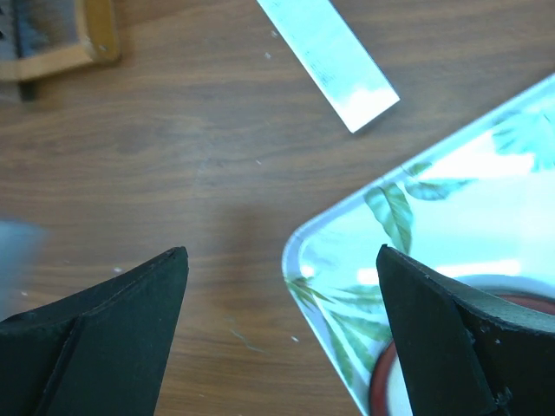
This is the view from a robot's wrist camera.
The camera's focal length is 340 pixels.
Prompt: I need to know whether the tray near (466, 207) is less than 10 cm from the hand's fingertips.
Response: Nope

